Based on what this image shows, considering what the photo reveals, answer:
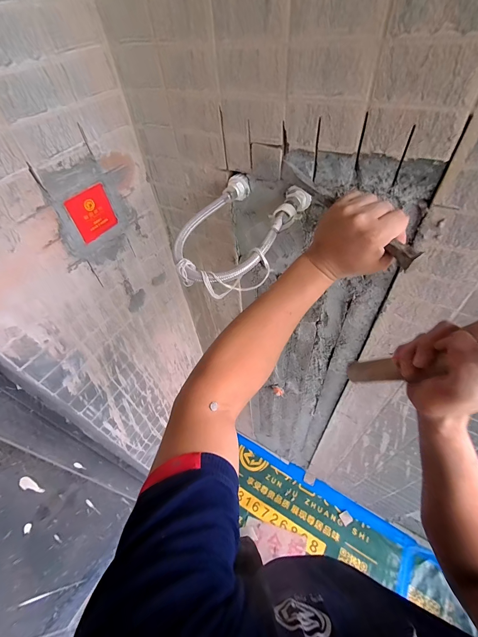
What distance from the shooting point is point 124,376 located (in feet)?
2.366

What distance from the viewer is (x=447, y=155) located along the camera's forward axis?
1.016 feet

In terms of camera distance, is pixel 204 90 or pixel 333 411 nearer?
pixel 204 90

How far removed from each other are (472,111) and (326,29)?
0.170 m

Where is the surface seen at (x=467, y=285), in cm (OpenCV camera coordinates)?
(32.4, -4.6, 39.5)

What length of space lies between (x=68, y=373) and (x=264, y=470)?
1184mm

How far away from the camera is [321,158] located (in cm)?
38.4

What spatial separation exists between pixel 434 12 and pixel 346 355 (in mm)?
539

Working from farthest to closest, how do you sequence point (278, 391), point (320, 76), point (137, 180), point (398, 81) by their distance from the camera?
point (278, 391), point (137, 180), point (320, 76), point (398, 81)

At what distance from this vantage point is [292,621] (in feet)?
0.660

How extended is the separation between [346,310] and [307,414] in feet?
1.741

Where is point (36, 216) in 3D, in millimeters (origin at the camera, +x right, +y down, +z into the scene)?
(-303, -154, 419)

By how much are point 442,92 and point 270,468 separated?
1.521m

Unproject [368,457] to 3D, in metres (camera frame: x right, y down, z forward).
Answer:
(0.434, 0.465, 0.935)

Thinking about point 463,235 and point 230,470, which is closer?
point 230,470

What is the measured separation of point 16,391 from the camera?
544 millimetres

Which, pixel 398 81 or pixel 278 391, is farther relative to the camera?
pixel 278 391

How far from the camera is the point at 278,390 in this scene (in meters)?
0.946

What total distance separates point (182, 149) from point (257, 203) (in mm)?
156

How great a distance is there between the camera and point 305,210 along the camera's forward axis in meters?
0.452

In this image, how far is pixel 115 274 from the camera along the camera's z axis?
58.7 centimetres

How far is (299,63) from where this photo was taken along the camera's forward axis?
1.051ft

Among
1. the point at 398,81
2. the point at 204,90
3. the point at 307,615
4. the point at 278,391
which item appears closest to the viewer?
the point at 307,615
